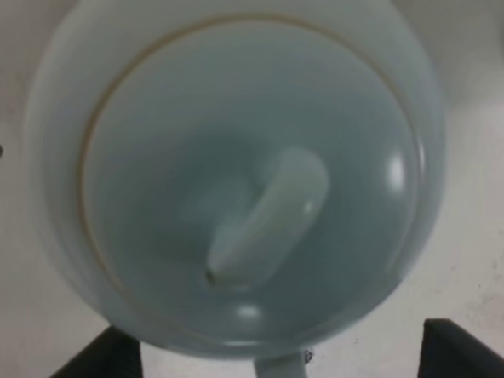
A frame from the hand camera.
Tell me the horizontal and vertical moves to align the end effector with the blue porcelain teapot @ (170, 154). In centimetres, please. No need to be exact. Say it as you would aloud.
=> Left: two centimetres / up: six centimetres.
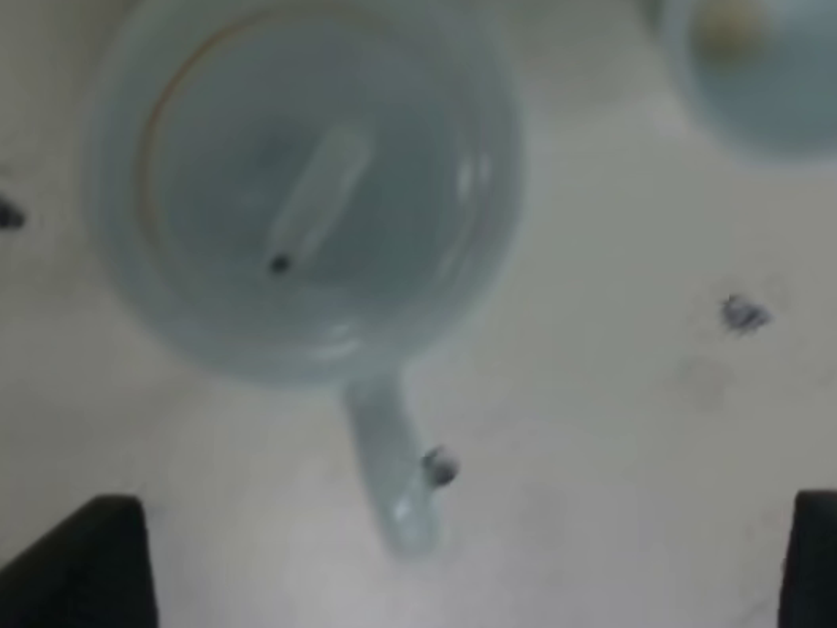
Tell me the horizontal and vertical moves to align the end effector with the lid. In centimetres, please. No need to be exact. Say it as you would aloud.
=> Left: two centimetres / up: four centimetres.
